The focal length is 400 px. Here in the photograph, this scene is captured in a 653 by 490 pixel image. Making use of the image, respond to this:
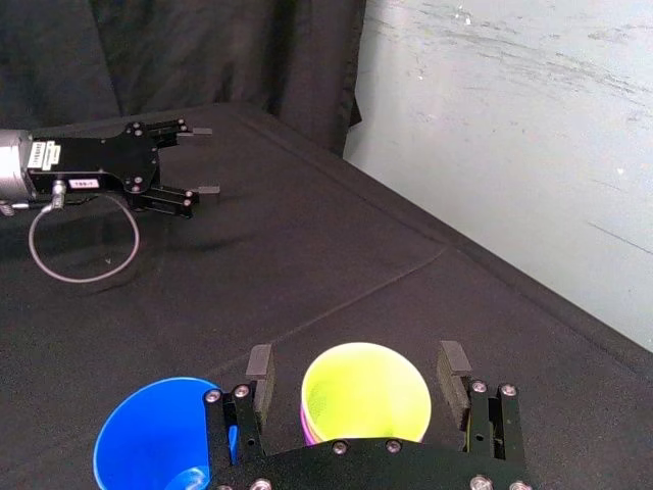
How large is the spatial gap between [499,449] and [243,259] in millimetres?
325

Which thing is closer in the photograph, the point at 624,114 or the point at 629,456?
the point at 629,456

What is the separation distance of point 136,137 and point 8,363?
0.689 ft

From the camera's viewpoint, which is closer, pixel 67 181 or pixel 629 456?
pixel 629 456

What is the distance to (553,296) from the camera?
0.398 m

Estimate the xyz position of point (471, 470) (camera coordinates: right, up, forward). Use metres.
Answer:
(0.040, -0.062, 0.114)

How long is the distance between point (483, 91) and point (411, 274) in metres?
0.439

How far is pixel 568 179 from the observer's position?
2.010ft

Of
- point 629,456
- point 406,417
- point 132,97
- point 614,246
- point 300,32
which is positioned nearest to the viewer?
point 406,417

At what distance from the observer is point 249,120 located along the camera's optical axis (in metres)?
0.734

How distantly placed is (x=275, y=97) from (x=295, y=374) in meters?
0.683

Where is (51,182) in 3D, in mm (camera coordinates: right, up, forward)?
(-229, 57, 327)

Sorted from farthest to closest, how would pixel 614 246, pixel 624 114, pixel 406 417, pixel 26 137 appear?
pixel 614 246, pixel 624 114, pixel 26 137, pixel 406 417

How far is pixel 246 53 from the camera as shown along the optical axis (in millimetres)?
762

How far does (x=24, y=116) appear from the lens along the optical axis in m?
0.644

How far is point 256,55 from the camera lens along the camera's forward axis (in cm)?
77.2

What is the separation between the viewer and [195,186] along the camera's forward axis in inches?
21.08

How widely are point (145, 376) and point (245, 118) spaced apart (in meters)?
0.555

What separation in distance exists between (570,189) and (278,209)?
0.453m

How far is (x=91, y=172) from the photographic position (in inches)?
12.95

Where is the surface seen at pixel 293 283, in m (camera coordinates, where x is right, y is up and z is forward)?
(-0.037, -0.031, 0.397)

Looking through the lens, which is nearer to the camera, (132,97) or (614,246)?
(614,246)

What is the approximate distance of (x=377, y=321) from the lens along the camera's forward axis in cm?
36.2
